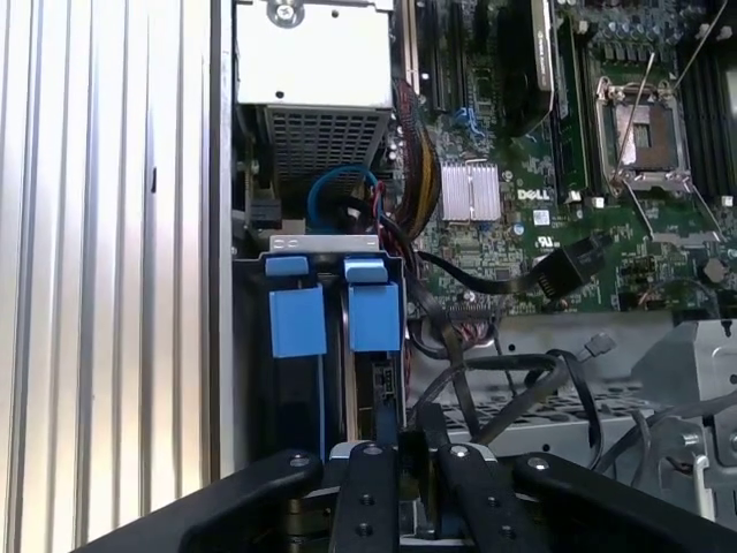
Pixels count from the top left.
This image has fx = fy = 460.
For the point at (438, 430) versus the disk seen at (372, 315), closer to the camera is the point at (438, 430).
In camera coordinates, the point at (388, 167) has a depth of thirty-three centimetres.
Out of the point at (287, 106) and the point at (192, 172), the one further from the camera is the point at (192, 172).
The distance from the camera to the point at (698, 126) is thirty-seven centimetres.
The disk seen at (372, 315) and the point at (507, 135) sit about twenty-three centimetres from each other.
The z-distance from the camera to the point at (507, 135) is thirty-five centimetres.
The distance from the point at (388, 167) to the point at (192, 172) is fifteen centimetres.
